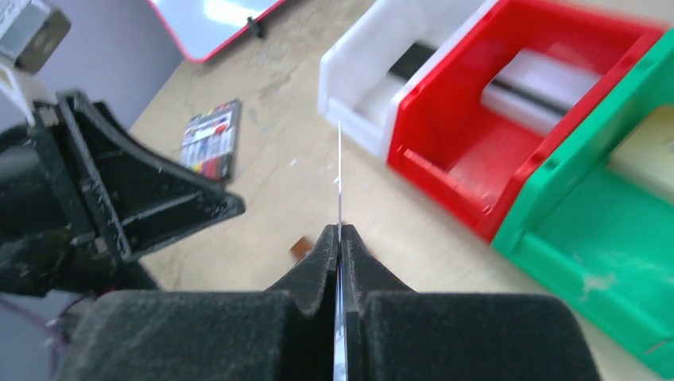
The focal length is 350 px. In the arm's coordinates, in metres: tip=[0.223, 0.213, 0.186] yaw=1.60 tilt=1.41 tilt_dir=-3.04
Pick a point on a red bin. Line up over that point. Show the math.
Red bin: at (464, 152)
Going straight down, the gripper lands at: (432, 305)
Offset right in the picture ≈ 0.050 m
Offset up in the picture ≈ 0.138 m
Picture right, in the arm's axes = (cos(yaw), sin(yaw)) = (cos(1.60), sin(1.60)) = (-0.029, 1.000)
Picture up, in the arm's axes = (-sin(yaw), cos(yaw)) = (-1.000, -0.029)
Move = offset right × picture right + offset up × picture up = 0.050 × (-0.029, 1.000) + 0.138 × (-1.000, -0.029) = (-0.139, 0.046) m
New position = tip + move = (0.223, 0.213) + (-0.139, 0.046) = (0.084, 0.259) m
Distance to move = √((-0.139)² + 0.046²) = 0.146 m
Lined up before moving (within 0.02 m)? 0.146 ≥ 0.02, so no
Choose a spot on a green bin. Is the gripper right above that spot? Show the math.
Green bin: at (586, 234)
Going straight down, the gripper lands at: (432, 305)
Offset right in the picture ≈ 0.124 m
Offset up in the picture ≈ 0.042 m
Picture right, in the arm's axes = (cos(yaw), sin(yaw)) = (cos(1.60), sin(1.60)) = (-0.029, 1.000)
Picture up, in the arm's axes = (-sin(yaw), cos(yaw)) = (-1.000, -0.029)
Move = offset right × picture right + offset up × picture up = 0.124 × (-0.029, 1.000) + 0.042 × (-1.000, -0.029) = (-0.046, 0.123) m
New position = tip + move = (0.223, 0.213) + (-0.046, 0.123) = (0.177, 0.336) m
Distance to move = √((-0.046)² + 0.123²) = 0.131 m
Lined up (within 0.02 m)? 0.131 ≥ 0.02, so no
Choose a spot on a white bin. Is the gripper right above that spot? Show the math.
White bin: at (361, 93)
Going straight down, the gripper lands at: (432, 305)
Offset right in the picture ≈ -0.050 m
Offset up in the picture ≈ 0.249 m
Picture right, in the arm's axes = (cos(yaw), sin(yaw)) = (cos(1.60), sin(1.60)) = (-0.029, 1.000)
Picture up, in the arm's axes = (-sin(yaw), cos(yaw)) = (-1.000, -0.029)
Move = offset right × picture right + offset up × picture up = -0.050 × (-0.029, 1.000) + 0.249 × (-1.000, -0.029) = (-0.248, -0.057) m
New position = tip + move = (0.223, 0.213) + (-0.248, -0.057) = (-0.025, 0.156) m
Distance to move = √((-0.248)² + (-0.057)²) = 0.254 m
Lined up (within 0.02 m)? 0.254 ≥ 0.02, so no
